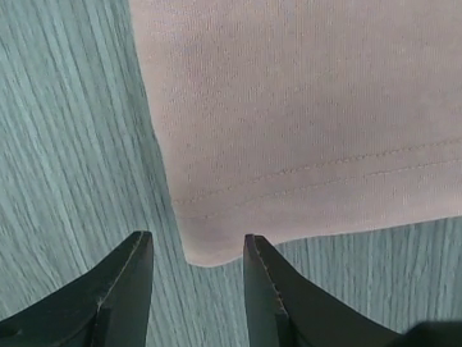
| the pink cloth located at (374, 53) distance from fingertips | 7.6cm |
